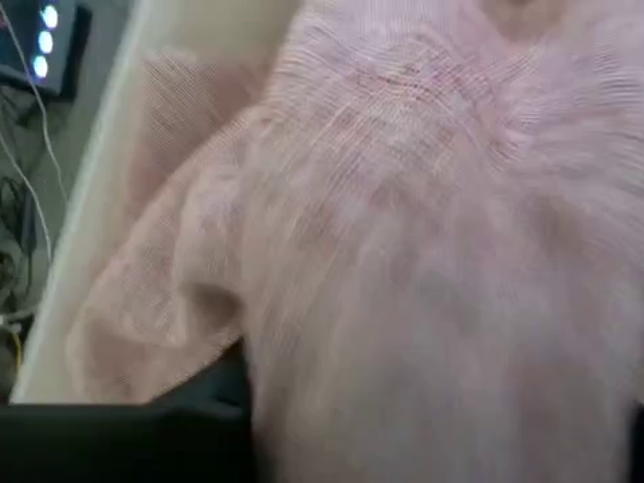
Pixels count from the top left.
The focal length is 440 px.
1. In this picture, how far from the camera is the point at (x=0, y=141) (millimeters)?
2364mm
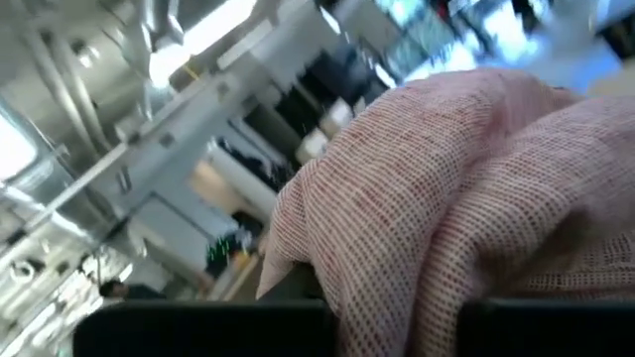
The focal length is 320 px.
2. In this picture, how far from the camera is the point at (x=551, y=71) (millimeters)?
2879mm
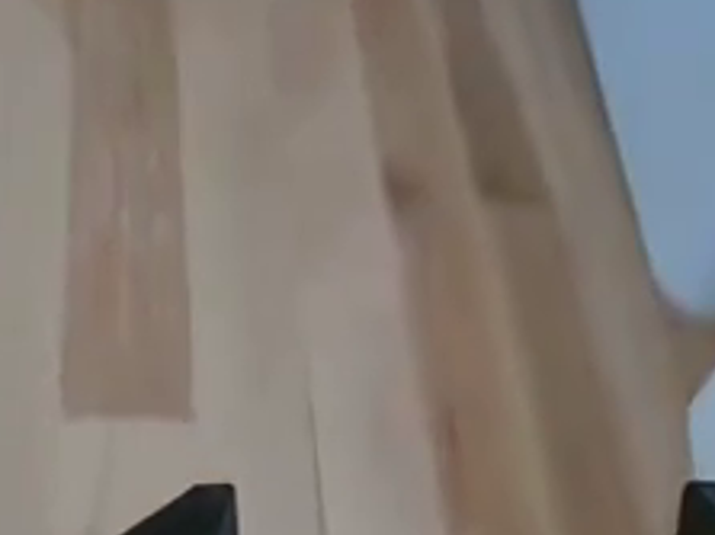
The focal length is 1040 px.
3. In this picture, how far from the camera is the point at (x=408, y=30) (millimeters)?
537mm
